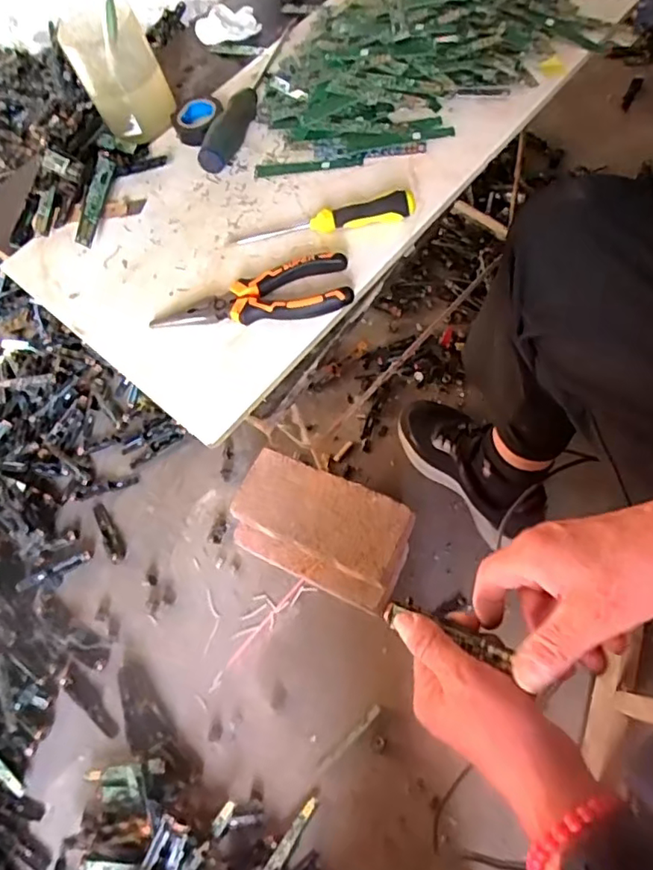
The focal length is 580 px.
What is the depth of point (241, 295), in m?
0.45
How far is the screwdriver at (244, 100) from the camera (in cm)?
60.6
